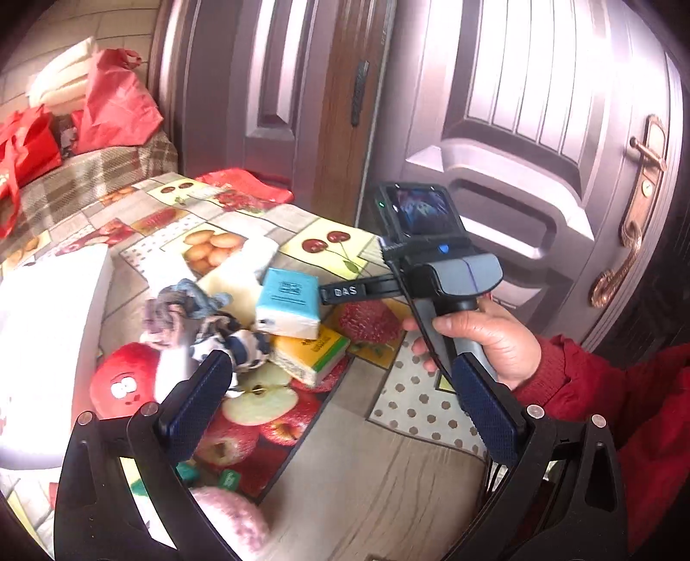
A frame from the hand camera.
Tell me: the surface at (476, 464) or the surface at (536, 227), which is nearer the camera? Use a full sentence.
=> Looking at the surface at (476, 464) and the surface at (536, 227), what sits nearer the lens is the surface at (476, 464).
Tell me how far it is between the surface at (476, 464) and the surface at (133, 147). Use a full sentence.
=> In the real scene, the surface at (476, 464) and the surface at (133, 147) are separated by 37.2 inches, point to point.
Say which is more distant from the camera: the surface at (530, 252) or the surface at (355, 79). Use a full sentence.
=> Comparing the surface at (355, 79) and the surface at (530, 252), the more distant object is the surface at (530, 252).
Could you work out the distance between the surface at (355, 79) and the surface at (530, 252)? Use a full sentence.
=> The surface at (355, 79) and the surface at (530, 252) sit about 22.3 inches from each other.
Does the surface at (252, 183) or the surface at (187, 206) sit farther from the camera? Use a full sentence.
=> Comparing the surface at (252, 183) with the surface at (187, 206), the object at greater depth is the surface at (252, 183).
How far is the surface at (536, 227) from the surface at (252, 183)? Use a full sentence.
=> A string stretched from the surface at (536, 227) to the surface at (252, 183) would measure 33.2 inches.
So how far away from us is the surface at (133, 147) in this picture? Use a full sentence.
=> Relative to the camera, the surface at (133, 147) sits at a depth of 19.6 inches.
